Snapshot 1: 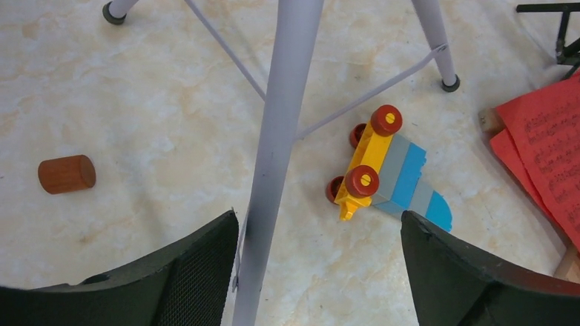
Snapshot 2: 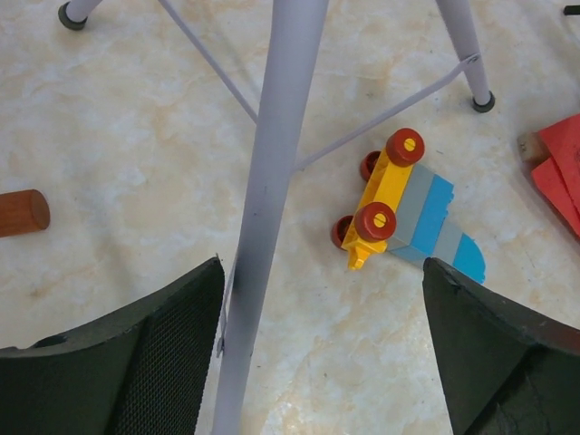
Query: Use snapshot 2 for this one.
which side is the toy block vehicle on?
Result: right
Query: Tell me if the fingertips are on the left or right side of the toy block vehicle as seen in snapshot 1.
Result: left
